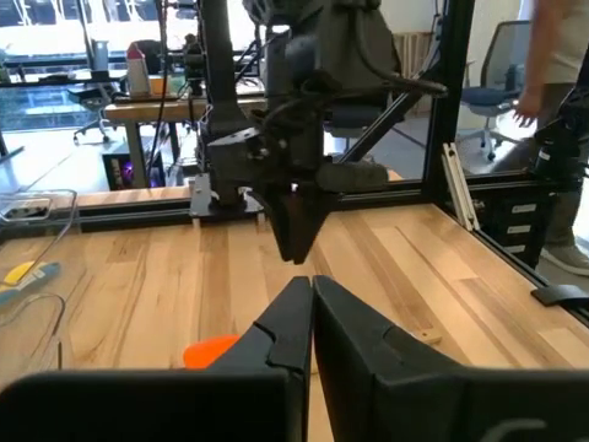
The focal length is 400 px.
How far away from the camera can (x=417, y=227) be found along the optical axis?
63.4cm

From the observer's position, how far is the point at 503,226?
749mm

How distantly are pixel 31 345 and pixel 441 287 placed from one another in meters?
0.462

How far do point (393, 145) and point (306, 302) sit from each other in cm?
388.5

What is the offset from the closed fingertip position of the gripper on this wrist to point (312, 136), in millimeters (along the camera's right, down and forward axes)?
(9, -90, 224)

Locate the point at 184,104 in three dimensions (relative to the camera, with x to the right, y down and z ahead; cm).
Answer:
(-47.5, -50.0, 169.6)

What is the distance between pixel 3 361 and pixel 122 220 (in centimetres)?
29.9

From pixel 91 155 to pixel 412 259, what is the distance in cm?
383.9

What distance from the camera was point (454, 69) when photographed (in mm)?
627

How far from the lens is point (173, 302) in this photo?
0.464m

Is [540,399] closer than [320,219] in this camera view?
Yes

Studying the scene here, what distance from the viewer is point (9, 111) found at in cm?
366.5

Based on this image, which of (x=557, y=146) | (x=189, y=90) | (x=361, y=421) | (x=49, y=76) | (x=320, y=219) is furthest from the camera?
(x=49, y=76)

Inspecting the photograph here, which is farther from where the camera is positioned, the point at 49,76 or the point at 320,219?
the point at 49,76

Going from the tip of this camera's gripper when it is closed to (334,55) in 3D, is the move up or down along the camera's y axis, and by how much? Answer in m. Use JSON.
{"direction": "up", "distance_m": 0.135}

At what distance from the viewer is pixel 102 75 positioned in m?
3.481

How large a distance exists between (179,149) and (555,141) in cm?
271.6

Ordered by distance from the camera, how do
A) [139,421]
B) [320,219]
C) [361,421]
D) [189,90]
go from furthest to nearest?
1. [189,90]
2. [320,219]
3. [361,421]
4. [139,421]

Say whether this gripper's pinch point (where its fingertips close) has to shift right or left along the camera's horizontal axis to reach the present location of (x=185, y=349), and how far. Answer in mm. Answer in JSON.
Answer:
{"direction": "left", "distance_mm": 115}

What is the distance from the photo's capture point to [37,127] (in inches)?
148.03

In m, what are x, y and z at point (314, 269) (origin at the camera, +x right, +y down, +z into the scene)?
(0.026, 0.064, 0.526)

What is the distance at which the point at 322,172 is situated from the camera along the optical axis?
31.3 centimetres

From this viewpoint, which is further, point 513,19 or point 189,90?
point 513,19

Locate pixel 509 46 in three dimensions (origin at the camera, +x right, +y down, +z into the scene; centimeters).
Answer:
(188.6, -153.4, 356.3)

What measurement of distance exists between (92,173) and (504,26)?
3764 millimetres

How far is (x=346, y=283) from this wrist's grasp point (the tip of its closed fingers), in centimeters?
39.7

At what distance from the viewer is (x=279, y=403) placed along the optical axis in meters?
0.035
